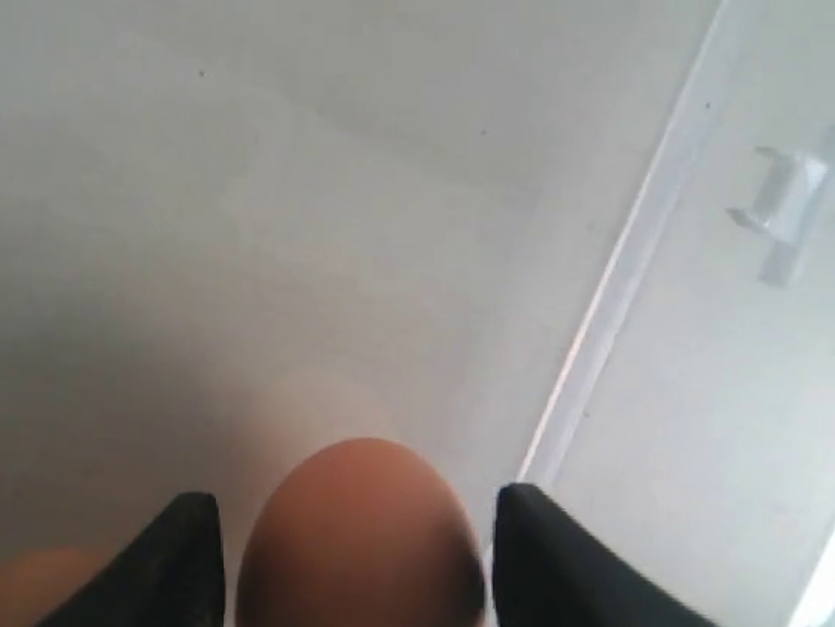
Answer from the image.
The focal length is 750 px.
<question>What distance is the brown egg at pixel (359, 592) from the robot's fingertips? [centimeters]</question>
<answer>1.3cm</answer>
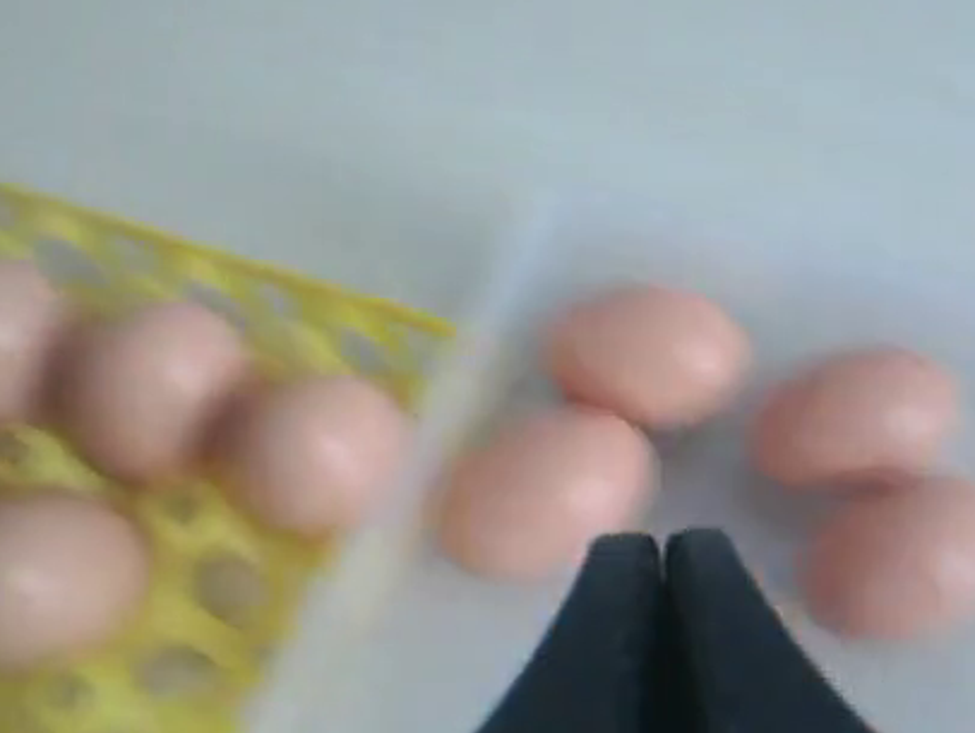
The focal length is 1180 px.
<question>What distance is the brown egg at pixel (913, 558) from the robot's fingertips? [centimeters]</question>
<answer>19.1cm</answer>
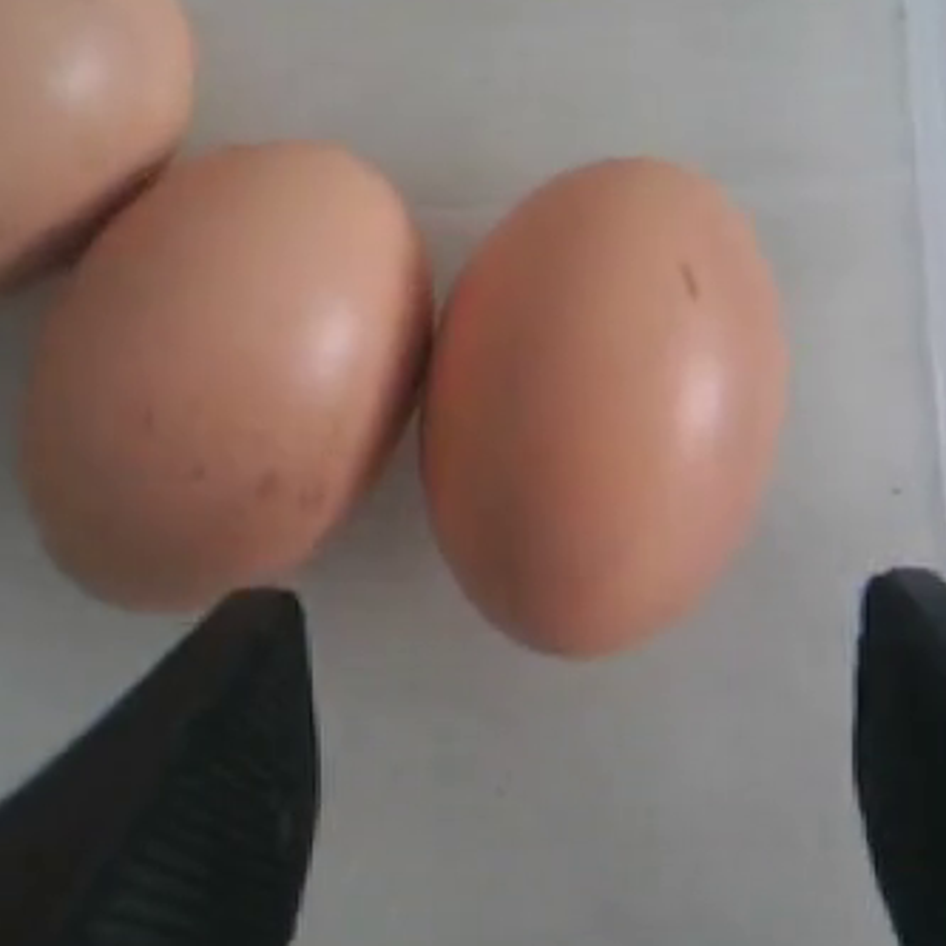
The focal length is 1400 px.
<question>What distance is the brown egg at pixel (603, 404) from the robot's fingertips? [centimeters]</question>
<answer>3.6cm</answer>
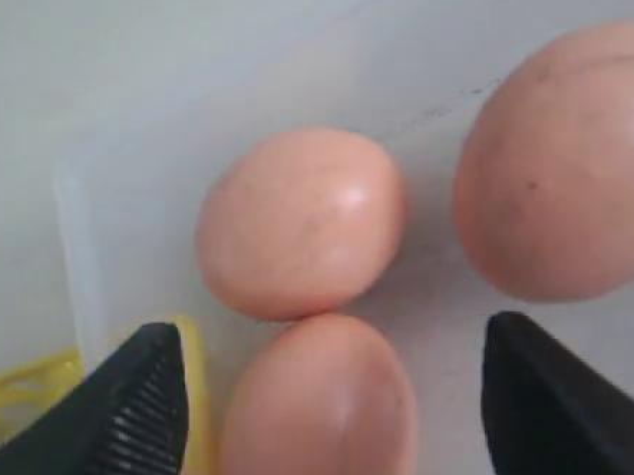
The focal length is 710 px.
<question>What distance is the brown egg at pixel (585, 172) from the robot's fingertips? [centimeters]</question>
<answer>5.4cm</answer>
